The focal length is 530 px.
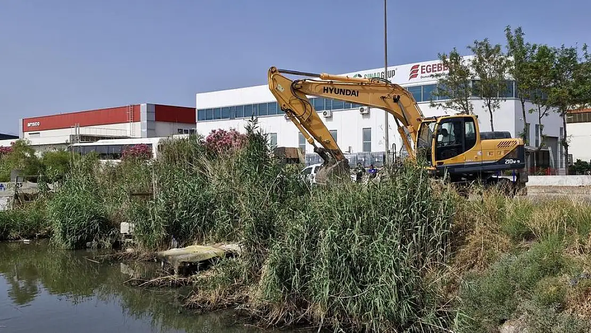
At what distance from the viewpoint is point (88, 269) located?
14469 mm

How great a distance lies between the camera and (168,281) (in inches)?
477

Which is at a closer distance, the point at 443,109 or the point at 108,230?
the point at 108,230

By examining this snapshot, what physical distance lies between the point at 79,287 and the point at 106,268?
1.62m

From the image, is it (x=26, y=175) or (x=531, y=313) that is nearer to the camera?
(x=531, y=313)

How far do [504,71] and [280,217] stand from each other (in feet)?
80.0

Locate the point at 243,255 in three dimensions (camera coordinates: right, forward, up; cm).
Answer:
(-103, 1051, -175)

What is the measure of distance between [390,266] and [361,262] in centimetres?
52

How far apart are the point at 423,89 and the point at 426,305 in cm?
2941

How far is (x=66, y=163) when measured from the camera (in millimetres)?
27859

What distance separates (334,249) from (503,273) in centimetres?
260

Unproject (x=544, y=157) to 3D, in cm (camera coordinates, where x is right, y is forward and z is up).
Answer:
(1891, 4059, 69)

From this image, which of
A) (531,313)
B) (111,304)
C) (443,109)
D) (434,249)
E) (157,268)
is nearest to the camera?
(531,313)

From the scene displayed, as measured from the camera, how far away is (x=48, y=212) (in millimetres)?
18141

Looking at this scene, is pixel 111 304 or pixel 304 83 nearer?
pixel 111 304

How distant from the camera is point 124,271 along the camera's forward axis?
549 inches

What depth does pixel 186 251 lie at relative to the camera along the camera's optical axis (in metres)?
12.6

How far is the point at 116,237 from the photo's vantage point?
17.2m

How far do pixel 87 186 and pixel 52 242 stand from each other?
222cm

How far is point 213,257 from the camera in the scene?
12.1m

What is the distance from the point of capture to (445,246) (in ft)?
29.9

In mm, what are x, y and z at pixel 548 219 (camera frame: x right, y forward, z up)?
(4141, 8758, -873)

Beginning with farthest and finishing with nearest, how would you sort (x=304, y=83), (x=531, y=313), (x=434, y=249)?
(x=304, y=83) → (x=434, y=249) → (x=531, y=313)
